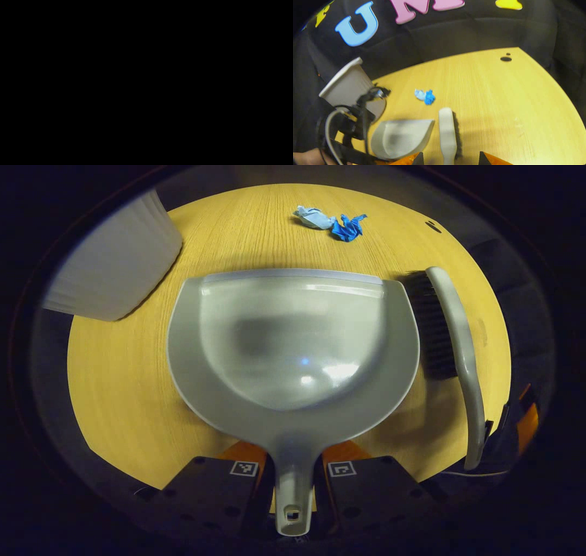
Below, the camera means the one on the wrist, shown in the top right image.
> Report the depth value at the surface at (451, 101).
37.4cm
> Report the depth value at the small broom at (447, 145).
19.7cm
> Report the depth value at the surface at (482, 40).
55.0cm
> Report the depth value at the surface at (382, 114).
42.9cm
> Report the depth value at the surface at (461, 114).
31.6cm
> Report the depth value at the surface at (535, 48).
49.9cm
